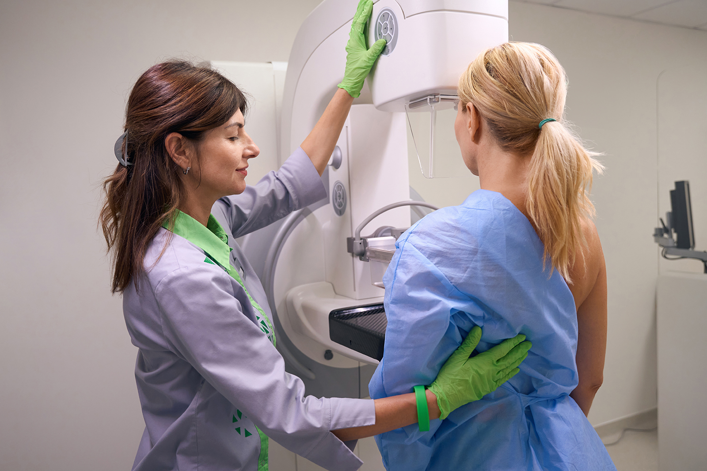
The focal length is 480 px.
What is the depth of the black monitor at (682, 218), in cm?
255.7
